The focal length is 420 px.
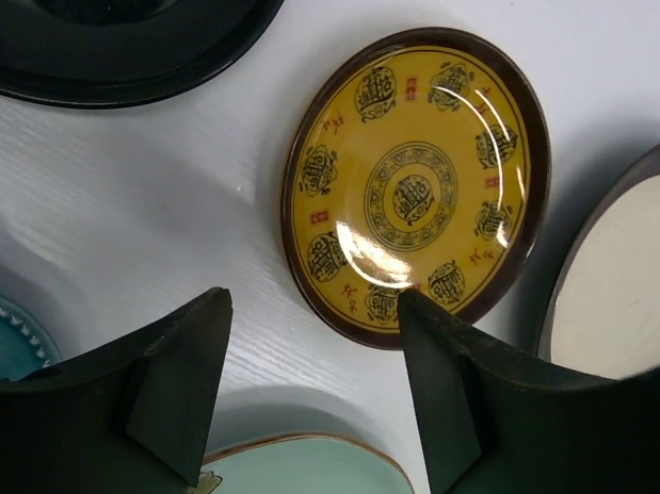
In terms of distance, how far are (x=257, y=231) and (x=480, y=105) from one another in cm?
12.5

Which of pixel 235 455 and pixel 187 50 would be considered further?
pixel 235 455

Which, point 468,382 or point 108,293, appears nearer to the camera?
point 468,382

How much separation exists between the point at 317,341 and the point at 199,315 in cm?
9.7

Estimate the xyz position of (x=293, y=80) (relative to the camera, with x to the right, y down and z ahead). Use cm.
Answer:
(-1.5, -6.8, 17.1)

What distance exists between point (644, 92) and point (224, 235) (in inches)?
10.70

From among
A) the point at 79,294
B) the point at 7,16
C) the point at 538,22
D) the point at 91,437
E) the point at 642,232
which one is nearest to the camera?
the point at 91,437

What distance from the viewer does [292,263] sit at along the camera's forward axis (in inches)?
6.88

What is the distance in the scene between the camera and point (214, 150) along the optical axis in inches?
6.49

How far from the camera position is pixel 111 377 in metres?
0.073

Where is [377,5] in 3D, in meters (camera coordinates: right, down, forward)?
(0.020, -0.103, 0.177)

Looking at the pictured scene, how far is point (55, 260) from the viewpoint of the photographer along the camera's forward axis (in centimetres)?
15.2

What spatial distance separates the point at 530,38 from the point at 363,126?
0.107 m

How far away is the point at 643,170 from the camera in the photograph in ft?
0.809

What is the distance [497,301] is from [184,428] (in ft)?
0.598

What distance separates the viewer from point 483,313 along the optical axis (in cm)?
22.9

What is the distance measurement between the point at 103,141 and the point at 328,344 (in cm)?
13.3

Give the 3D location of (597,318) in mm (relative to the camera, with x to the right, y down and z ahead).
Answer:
(185, 50, 285)

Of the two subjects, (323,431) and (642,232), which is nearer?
(323,431)

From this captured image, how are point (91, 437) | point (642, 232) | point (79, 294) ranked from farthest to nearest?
point (642, 232) > point (79, 294) > point (91, 437)

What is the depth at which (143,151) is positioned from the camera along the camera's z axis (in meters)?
0.155

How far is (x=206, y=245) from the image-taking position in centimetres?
17.3

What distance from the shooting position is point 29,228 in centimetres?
14.6
